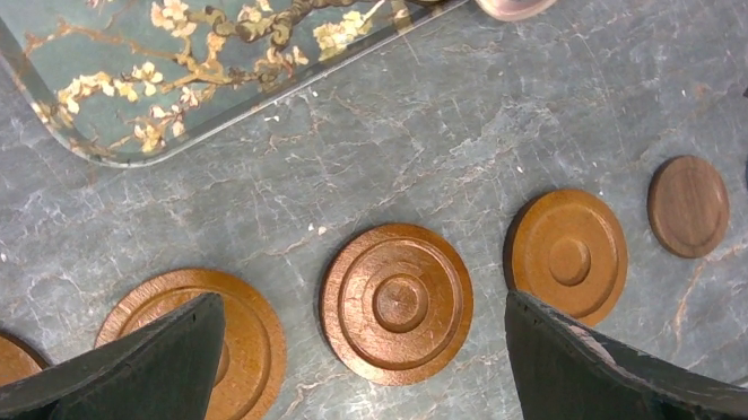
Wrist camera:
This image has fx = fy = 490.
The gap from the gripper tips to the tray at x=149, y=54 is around 9.2 inches.
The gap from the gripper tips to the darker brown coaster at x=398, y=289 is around 7.3 inches.
